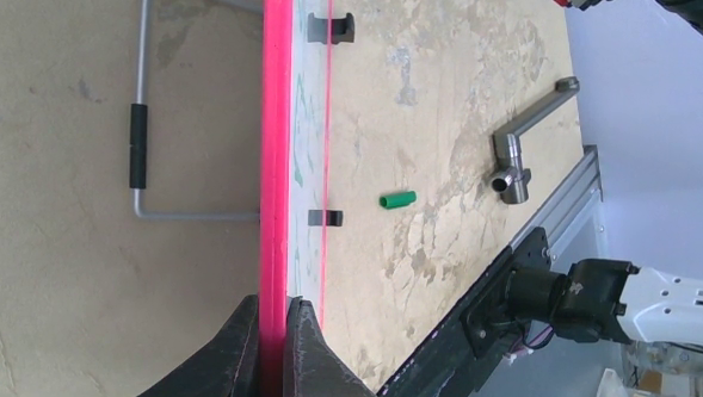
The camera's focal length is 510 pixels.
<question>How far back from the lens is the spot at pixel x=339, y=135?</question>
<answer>Approx. 17.6 in.</answer>
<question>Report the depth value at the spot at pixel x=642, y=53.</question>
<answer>Approx. 28.1 in.</answer>
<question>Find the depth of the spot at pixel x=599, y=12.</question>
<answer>Approx. 28.3 in.</answer>
